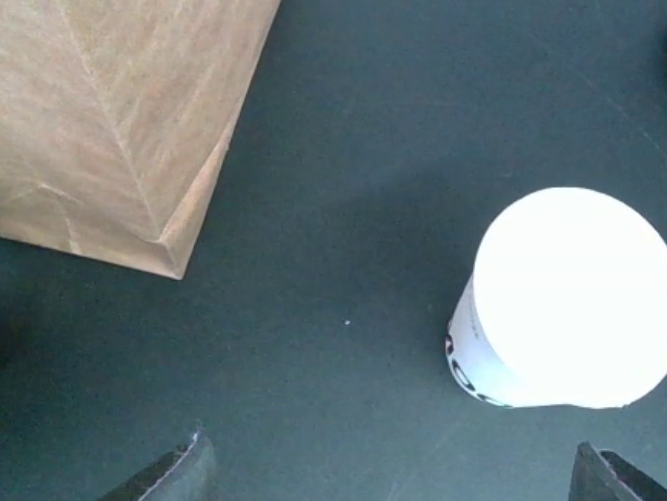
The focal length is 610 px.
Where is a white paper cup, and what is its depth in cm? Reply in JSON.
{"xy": [569, 317], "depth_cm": 22.8}
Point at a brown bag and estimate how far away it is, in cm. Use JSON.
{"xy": [80, 40], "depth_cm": 15.3}
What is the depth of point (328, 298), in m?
0.334
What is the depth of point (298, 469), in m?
0.302
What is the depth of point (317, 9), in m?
0.399
